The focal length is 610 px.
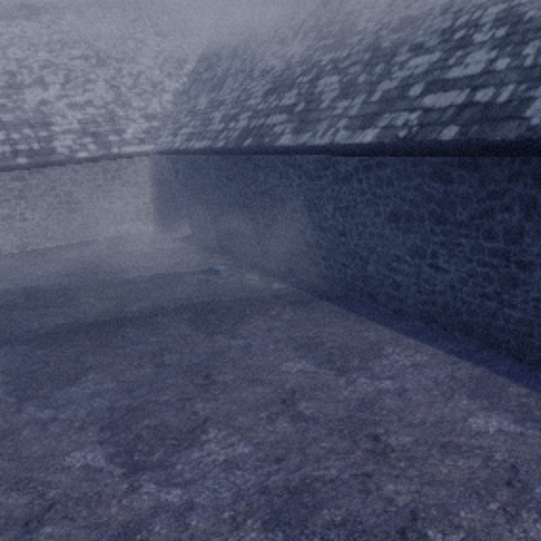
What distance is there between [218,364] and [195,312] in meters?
3.29

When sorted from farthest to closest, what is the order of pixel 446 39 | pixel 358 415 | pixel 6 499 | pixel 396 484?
pixel 446 39, pixel 358 415, pixel 6 499, pixel 396 484

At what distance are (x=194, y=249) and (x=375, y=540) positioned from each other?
52.3 ft

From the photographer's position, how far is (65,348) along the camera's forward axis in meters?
11.5

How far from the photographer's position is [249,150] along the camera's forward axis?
51.4ft

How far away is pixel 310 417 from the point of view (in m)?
7.35

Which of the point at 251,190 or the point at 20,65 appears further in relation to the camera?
the point at 20,65

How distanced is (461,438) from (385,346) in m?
3.20

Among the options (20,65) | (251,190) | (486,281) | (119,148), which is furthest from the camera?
(20,65)

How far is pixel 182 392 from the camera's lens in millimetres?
8701

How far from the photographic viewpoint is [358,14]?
15.6m

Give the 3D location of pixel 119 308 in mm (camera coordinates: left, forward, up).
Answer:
(3229, 13913, -958)

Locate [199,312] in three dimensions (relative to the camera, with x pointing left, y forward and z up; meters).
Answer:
(1.39, 12.79, -0.95)

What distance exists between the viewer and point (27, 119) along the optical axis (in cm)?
2497

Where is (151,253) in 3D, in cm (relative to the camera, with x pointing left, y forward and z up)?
(364, 2043, 34)

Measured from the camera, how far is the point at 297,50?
692 inches

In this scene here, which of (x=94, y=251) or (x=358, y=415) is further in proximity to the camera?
(x=94, y=251)

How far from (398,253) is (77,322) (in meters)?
6.86

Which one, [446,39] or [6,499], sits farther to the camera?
[446,39]

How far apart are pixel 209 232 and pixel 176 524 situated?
628 inches

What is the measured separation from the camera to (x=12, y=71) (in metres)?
26.5

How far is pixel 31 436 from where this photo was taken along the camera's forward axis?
793 centimetres

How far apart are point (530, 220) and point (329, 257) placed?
5.84 metres
